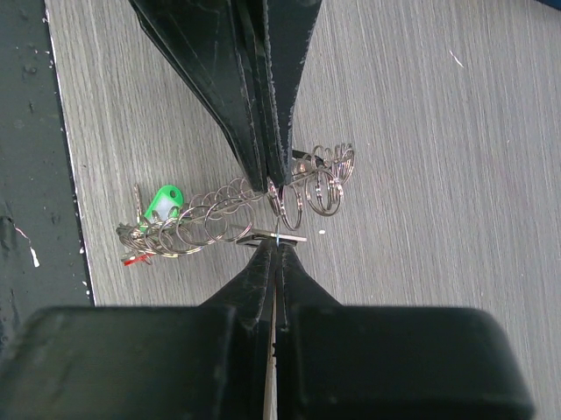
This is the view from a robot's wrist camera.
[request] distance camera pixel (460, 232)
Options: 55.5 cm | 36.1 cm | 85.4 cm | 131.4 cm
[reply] 36.1 cm
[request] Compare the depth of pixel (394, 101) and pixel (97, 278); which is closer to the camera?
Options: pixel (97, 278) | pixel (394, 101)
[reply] pixel (97, 278)
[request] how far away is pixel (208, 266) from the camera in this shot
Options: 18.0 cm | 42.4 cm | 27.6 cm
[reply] 27.6 cm
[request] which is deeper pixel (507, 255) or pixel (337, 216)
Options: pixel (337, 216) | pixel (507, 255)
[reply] pixel (507, 255)
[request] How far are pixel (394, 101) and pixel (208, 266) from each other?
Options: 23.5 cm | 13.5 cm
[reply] 23.5 cm
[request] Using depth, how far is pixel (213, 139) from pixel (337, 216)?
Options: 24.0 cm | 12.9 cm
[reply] 12.9 cm
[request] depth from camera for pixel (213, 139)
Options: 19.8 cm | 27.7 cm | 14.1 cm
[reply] 27.7 cm
